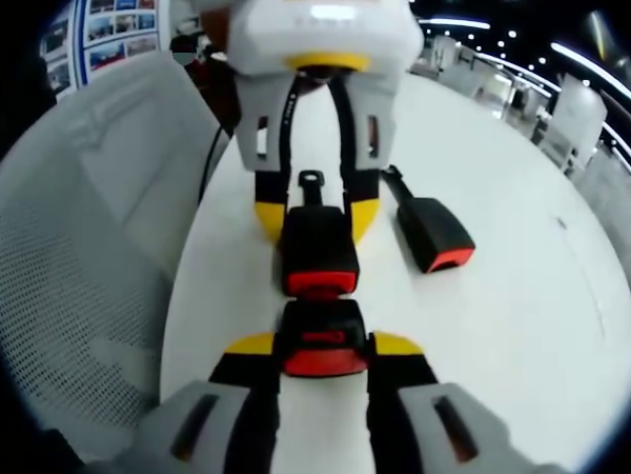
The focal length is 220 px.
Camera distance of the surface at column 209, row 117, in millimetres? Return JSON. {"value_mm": 280}
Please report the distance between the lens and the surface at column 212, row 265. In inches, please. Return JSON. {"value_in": 6.7}
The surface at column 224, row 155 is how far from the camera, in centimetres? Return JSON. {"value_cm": 28.5}
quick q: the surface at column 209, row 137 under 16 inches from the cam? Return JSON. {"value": true}
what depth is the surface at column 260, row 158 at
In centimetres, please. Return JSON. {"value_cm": 12.8}
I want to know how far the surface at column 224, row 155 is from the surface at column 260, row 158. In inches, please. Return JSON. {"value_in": 7.7}
